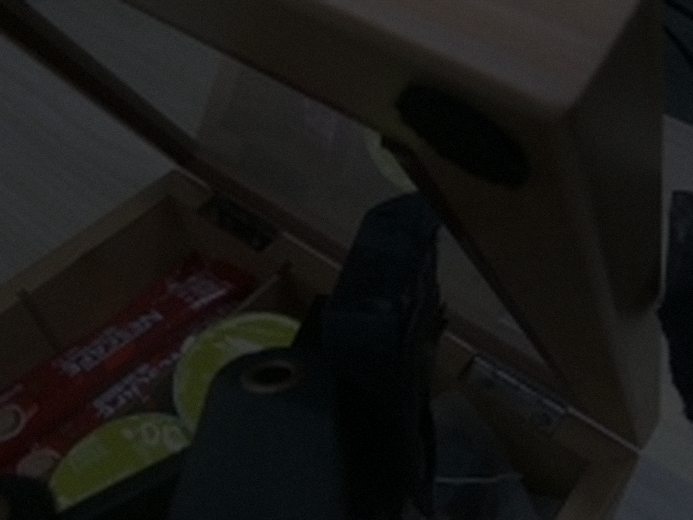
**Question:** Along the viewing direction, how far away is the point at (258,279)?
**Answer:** 0.329 m or so.

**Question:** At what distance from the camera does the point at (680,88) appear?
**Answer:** I'd estimate 1.442 m.

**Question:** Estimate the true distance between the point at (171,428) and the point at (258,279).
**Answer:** roughly 0.079 m

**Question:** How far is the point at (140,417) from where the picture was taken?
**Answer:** I'd say 0.271 m.

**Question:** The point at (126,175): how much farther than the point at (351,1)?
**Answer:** It's 0.411 m deeper.

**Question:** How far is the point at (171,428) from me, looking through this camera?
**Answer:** Close to 0.269 m.

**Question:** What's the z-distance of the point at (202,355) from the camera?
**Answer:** Maybe 0.281 m.

